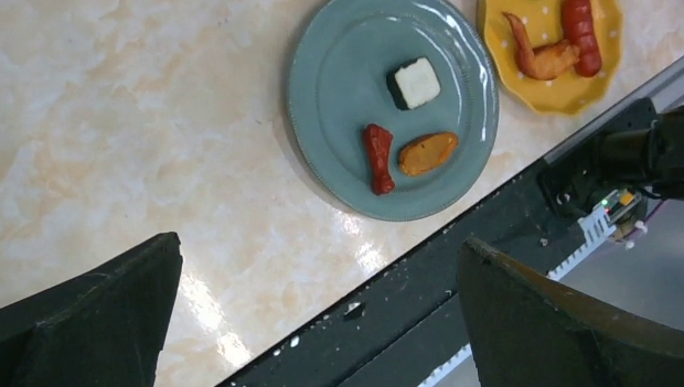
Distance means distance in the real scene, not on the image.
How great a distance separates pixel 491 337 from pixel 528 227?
0.438m

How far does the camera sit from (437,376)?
1.582 feet

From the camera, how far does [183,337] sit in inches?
15.25

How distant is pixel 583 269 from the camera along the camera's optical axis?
561mm

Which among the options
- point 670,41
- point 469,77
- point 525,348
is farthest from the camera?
point 670,41

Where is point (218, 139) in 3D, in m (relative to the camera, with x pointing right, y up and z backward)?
(-0.104, 0.046, -0.395)

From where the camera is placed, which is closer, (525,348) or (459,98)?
(525,348)

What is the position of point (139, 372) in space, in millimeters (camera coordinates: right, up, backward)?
(-50, -44, -115)

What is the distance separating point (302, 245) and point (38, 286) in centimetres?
21.2

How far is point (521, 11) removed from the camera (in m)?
0.510

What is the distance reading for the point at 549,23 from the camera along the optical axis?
1.721 ft

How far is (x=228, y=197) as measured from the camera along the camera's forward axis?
400mm

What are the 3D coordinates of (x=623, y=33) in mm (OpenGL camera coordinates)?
(338, 193, -587)

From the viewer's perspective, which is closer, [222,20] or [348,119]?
[222,20]

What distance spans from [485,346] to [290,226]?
310 mm

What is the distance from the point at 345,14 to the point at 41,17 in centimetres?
24.4

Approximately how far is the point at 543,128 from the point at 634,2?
216 mm

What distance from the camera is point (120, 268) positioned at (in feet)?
0.355

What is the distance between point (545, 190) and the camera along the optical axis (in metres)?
0.534

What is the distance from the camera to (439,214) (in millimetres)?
487

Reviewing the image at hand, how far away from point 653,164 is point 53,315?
0.527m

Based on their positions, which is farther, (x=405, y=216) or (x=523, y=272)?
(x=405, y=216)

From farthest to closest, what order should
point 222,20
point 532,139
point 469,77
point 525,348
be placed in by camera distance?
1. point 532,139
2. point 469,77
3. point 222,20
4. point 525,348
